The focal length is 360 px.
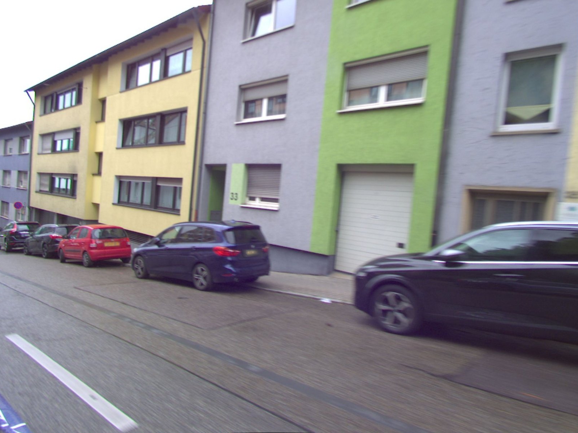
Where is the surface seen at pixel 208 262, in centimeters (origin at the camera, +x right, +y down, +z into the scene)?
(-182, 102, 809)

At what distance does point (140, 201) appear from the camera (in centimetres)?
1668

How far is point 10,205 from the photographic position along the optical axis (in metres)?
30.8

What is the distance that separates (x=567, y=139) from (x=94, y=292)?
21.7 meters

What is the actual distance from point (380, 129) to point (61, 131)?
23164 mm

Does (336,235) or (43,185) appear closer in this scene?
(336,235)

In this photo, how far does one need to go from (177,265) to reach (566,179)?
8.32 meters

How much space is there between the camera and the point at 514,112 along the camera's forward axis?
23.9 feet

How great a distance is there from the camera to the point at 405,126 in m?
8.52

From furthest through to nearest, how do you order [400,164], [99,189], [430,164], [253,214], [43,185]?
[43,185]
[99,189]
[253,214]
[400,164]
[430,164]

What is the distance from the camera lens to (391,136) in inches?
343

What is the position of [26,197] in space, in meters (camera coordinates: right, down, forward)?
(-21.05, -1.49, 28.05)

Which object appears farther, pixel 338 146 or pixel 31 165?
pixel 31 165

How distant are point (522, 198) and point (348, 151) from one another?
3.95m

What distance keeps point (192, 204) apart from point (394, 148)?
26.0 feet

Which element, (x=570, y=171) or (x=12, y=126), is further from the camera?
(x=12, y=126)

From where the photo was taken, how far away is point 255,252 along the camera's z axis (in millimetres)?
8489

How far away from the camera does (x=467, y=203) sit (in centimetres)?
773

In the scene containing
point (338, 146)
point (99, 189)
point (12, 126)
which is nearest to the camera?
point (338, 146)

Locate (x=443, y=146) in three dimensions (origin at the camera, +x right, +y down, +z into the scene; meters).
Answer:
(3.39, -1.50, 8.05)

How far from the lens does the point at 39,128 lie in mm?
25941

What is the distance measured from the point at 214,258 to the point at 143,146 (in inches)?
402

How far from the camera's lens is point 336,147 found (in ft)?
31.8
